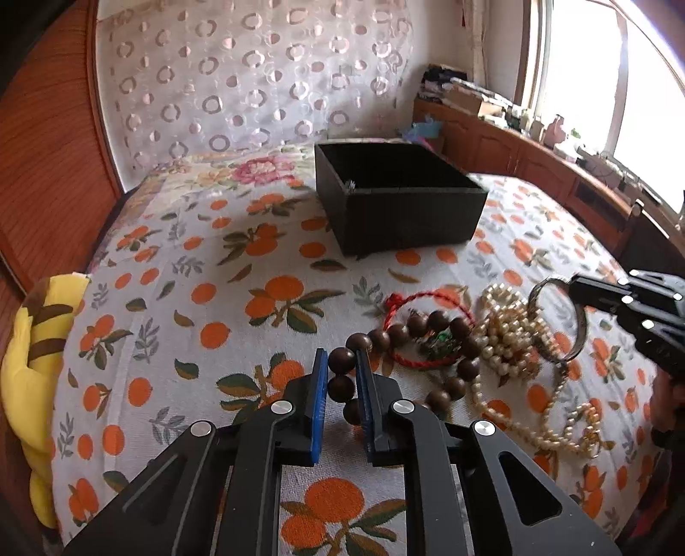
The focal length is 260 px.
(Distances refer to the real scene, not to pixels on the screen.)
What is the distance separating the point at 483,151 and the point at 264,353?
1.763 m

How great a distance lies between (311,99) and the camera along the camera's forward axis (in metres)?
1.579

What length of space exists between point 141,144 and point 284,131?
3.787 feet

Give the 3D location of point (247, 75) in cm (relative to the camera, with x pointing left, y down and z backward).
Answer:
(66.0, -150.7, -129.3)

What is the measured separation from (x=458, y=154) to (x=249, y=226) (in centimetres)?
182.5

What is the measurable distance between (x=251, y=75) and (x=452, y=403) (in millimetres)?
2082

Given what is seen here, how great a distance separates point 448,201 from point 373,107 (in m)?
2.063

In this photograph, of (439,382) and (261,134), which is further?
(261,134)

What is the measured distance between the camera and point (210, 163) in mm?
1033

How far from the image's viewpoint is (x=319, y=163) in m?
0.237

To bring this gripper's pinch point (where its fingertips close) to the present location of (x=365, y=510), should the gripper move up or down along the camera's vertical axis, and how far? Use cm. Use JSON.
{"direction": "down", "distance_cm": 6.8}

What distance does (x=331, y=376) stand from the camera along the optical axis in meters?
0.127

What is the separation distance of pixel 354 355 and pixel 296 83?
2.060 meters

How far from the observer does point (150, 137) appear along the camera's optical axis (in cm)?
131.5

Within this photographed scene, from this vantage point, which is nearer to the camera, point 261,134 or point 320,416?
point 320,416

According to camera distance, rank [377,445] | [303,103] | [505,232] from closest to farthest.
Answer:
[377,445] → [505,232] → [303,103]

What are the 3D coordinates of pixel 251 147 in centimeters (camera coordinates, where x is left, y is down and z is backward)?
(69.3, -110.3, -172.7)

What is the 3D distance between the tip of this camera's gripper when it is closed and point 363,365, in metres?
0.028

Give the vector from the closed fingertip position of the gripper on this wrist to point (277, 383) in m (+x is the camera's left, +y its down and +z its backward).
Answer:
(0.035, 0.016, -0.006)

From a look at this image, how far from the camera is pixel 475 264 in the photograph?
209 millimetres

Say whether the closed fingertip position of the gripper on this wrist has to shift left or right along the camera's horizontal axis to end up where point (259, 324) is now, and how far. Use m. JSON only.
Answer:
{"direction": "left", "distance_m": 0.053}

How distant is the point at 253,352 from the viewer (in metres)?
0.148

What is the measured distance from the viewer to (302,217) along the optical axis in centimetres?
24.6

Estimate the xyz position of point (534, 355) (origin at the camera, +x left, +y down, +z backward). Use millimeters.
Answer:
(-136, 45, -145)

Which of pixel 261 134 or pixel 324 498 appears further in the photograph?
pixel 261 134

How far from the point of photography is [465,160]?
4.912ft

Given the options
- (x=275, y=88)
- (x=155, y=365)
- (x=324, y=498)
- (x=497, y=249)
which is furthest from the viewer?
(x=275, y=88)
